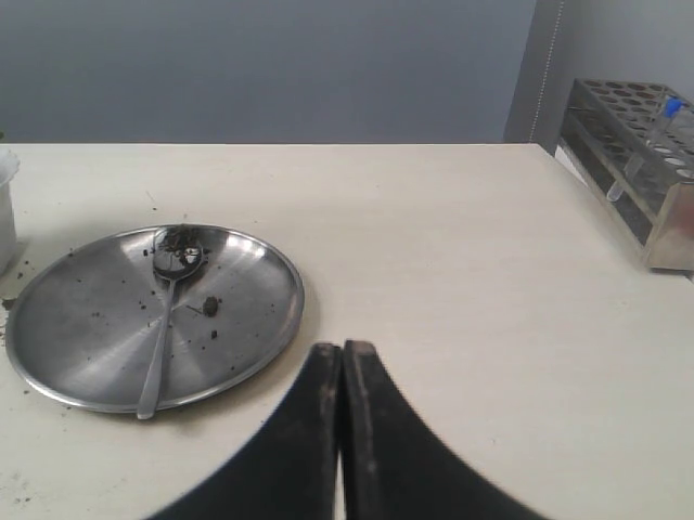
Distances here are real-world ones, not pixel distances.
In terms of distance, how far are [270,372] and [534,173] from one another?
42.2 centimetres

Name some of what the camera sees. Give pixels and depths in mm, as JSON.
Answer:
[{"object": "plate", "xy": [251, 315], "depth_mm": 400}, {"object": "spoon", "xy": [165, 315], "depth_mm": 393}, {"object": "test-tube rack", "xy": [640, 163], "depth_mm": 503}]

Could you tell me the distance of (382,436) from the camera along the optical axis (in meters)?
0.08

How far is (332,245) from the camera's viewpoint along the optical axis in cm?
49.1

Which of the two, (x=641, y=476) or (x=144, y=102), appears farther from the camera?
(x=144, y=102)

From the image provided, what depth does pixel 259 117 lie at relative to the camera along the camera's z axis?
87.3 centimetres

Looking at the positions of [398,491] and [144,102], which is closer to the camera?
[398,491]

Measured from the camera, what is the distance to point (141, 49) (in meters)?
0.79

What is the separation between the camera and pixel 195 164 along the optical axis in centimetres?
61.8

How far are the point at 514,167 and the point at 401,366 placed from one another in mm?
369

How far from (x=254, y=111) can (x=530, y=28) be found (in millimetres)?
465

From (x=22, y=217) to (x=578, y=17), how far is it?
82.5 centimetres

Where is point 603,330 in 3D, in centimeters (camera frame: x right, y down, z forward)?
(19.7, 7.1, 41.1)

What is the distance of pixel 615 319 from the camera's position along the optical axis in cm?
42.4

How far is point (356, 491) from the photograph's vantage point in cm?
6.6

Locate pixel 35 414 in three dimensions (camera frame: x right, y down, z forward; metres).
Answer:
(-0.188, 0.107, 0.327)

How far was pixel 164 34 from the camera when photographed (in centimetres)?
78.8

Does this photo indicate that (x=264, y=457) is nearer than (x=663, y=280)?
Yes
